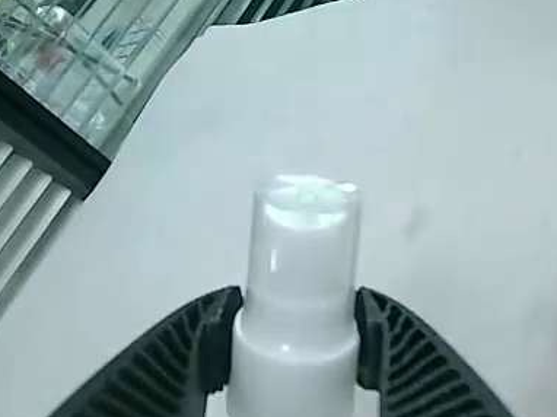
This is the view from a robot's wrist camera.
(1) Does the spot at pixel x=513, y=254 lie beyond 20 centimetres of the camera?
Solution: Yep
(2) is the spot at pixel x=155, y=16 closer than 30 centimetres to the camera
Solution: Nope
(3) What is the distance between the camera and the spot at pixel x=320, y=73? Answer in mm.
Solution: Around 492 millimetres
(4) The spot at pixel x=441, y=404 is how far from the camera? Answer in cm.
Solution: Around 9.6 centimetres
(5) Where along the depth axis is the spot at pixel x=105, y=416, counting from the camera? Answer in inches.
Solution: Around 3.7 inches
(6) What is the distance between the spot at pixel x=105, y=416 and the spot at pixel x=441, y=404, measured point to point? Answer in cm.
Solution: Around 4.8 centimetres
